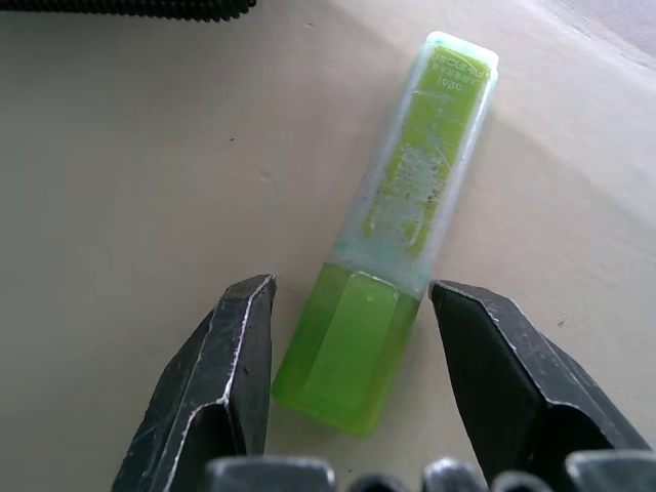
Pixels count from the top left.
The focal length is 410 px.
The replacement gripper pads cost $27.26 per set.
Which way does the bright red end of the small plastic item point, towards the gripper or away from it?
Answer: That end is green rather than red, and it points towards the gripper.
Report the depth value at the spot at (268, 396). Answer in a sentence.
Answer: The spot at (268, 396) lies at roughly 0.083 meters from the camera.
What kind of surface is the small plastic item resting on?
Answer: It is resting on a plain, pale beige surface with a few tiny dark specks.
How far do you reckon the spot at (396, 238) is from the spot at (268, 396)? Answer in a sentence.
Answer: A string stretched from the spot at (396, 238) to the spot at (268, 396) would measure 0.045 meters.
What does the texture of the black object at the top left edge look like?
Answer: It has a ridged, coil-like texture with a row of small bumps.
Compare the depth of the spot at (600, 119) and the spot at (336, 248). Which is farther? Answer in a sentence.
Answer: Given the spot at (600, 119) and the spot at (336, 248), the farther one from the lens is the spot at (600, 119).
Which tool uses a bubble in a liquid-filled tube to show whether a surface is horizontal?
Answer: A spirit level uses a bubble in a tube to show whether a surface is horizontal.
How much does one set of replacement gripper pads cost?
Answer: One set of replacement gripper pads costs $27.26.
